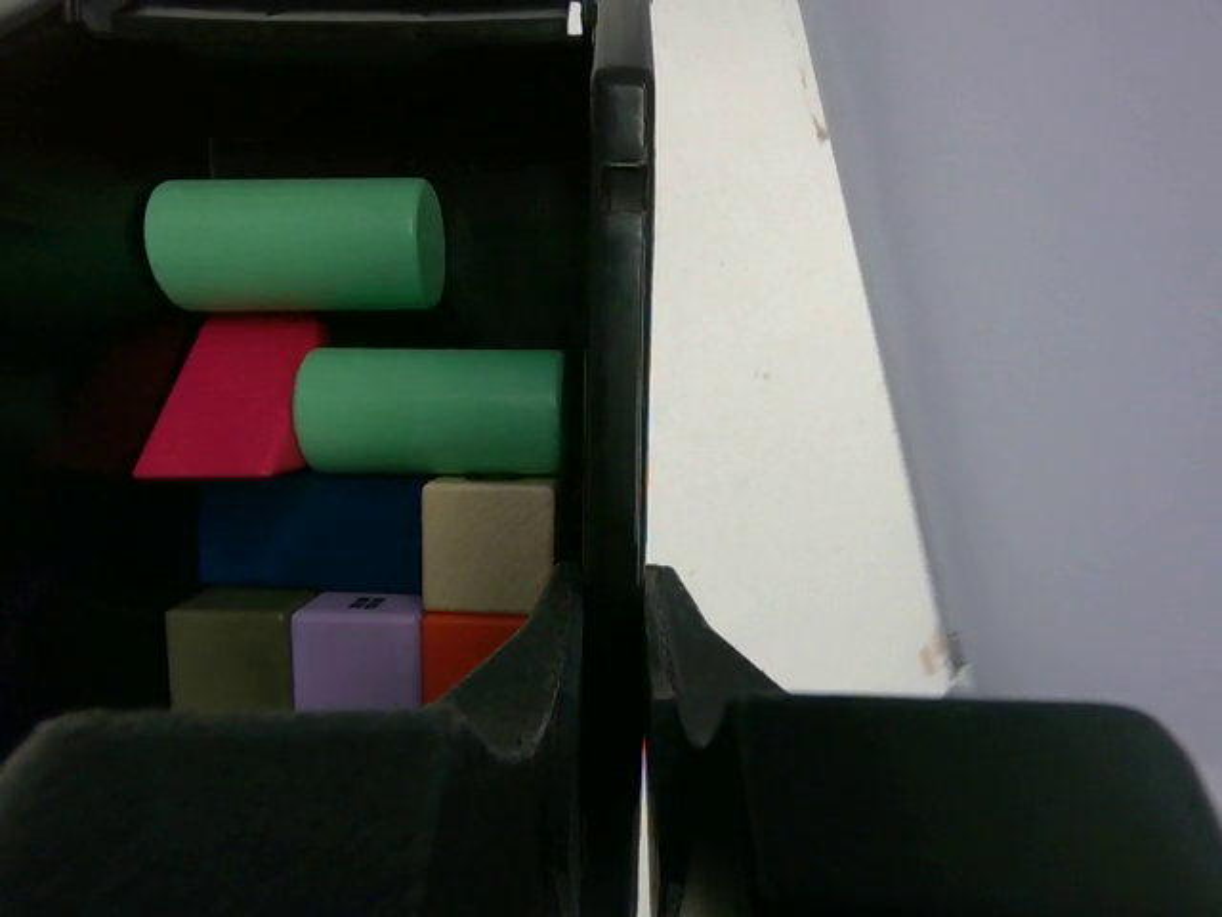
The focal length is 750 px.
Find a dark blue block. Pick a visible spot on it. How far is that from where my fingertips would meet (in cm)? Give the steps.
Where the fingertips would meet: pixel (619, 561), depth ≈ 14.9 cm
Dark blue block: pixel (333, 533), depth ≈ 17.6 cm
Forward = object depth − fingertip depth = 17.6 − 14.9 = 2.7 cm
Right of the fingertips ≈ -6.7 cm
Down from the fingertips ≈ -0.3 cm
Straight-line distance = √(forward² + right² + down²) = √(2.7² + (-6.7)² + (-0.3)²) = 7.2 cm
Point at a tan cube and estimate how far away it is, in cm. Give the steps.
Position in the image: (489, 530)
Opposite edges: (422, 545), (552, 545)
Span in pixels = 552 − 422 = 130 px
Physical span ≈ 2.8 cm
Depth = focal length × physical span / span in pixels = 750 × 2.8 / 130 = 16.2 cm
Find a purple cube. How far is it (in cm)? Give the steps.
Position in the image: (354, 639)
Opposite edges: (293, 651), (419, 651)
Span in pixels = 419 − 293 = 126 px
Physical span ≈ 2.8 cm
Depth = focal length × physical span / span in pixels = 750 × 2.8 / 126 = 16.7 cm
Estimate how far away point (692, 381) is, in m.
0.40
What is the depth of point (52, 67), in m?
0.15
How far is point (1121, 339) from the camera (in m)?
0.45
